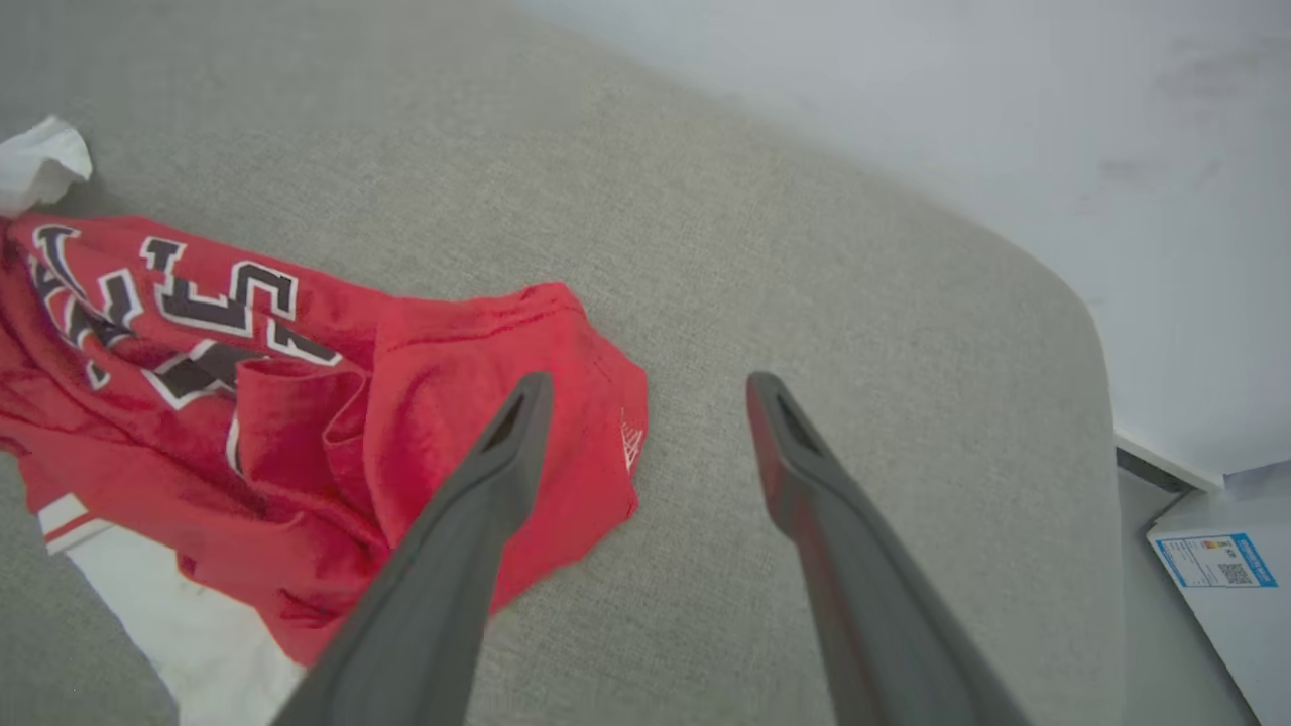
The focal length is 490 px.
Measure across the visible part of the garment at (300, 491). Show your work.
Real size ≈ 13.2 cm
Opposite edges: (277, 639), (334, 279)
Size in the image = sqrt((334 - 277)^2 + (639 - 279)^2) = 364 px
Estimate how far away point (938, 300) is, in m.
0.32
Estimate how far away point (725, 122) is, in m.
0.36
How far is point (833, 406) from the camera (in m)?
0.26
